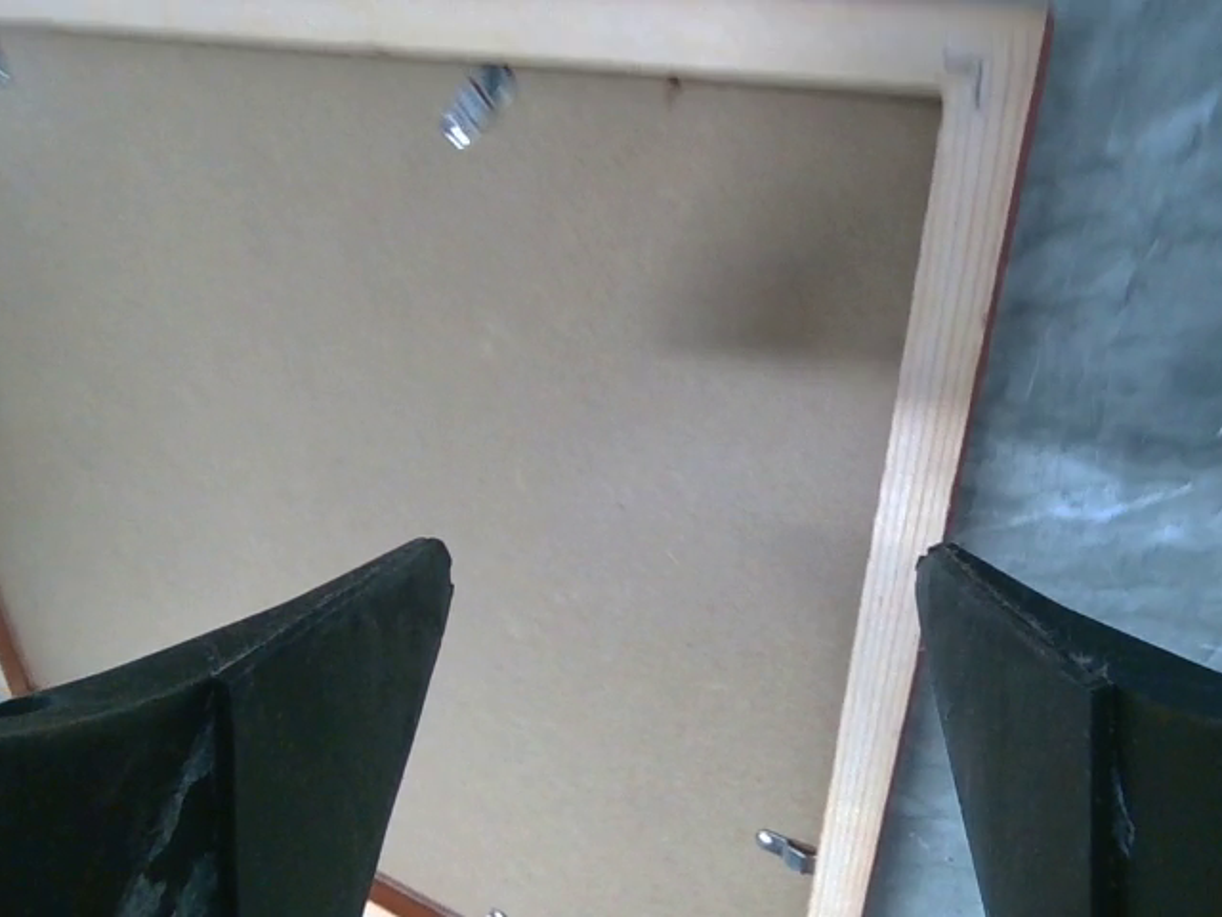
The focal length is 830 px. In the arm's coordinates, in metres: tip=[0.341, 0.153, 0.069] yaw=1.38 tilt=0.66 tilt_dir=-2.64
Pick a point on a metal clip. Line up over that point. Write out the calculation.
Metal clip: pixel (797, 854)
Going straight down, the gripper lands at: (798, 454)
Gap right in the picture ≈ 0.004 m
Gap up in the picture ≈ -0.127 m
Picture right, in the arm's axes = (cos(yaw), sin(yaw)) = (cos(1.38), sin(1.38)) = (0.190, 0.982)
Picture up, in the arm's axes = (-sin(yaw), cos(yaw)) = (-0.982, 0.190)
Move = gap right * picture right + gap up * picture up = 0.004 * (0.190, 0.982) + (-0.127) * (-0.982, 0.190) = (0.125, -0.020) m
New position = tip + move = (0.341, 0.153) + (0.125, -0.020) = (0.466, 0.133) m
Distance to move = sqrt(0.125^2 + (-0.020)^2) = 0.127 m
Lined up before moving (within 0.02 m)? 0.127 >= 0.02, so no
